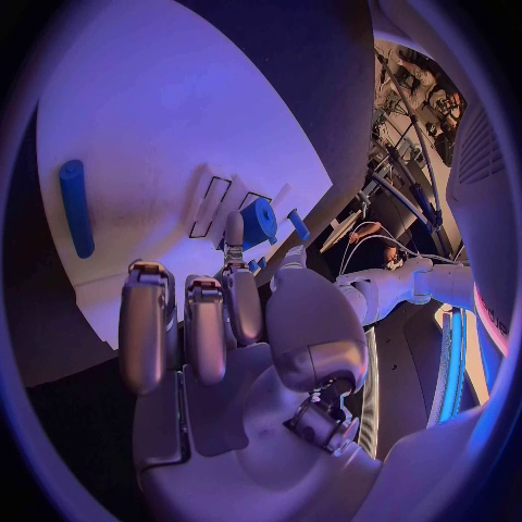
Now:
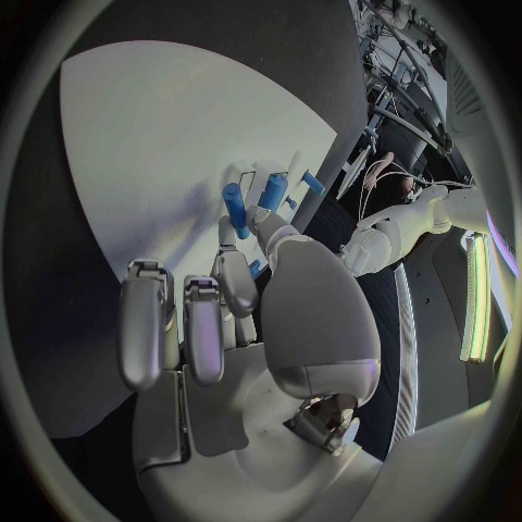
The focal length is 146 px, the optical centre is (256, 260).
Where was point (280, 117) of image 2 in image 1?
[274, 135]
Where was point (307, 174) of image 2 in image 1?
[294, 213]
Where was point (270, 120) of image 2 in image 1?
[262, 132]
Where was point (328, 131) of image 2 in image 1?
[325, 177]
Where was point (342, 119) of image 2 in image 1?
[340, 171]
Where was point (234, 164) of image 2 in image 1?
[208, 165]
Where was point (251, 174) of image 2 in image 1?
[226, 183]
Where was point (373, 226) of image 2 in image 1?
[352, 284]
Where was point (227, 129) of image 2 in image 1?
[208, 120]
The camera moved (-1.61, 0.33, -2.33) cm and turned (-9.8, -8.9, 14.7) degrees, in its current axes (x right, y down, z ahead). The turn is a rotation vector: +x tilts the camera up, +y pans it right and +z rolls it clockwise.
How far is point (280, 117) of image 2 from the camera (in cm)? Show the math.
Same point in image 1: (274, 135)
Lens distortion: too large to triangulate
Depth by eye ≈ 11.2 cm
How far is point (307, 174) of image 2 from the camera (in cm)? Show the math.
Same point in image 1: (294, 213)
Lens distortion: too large to triangulate
Depth by eye ≈ 22.7 cm
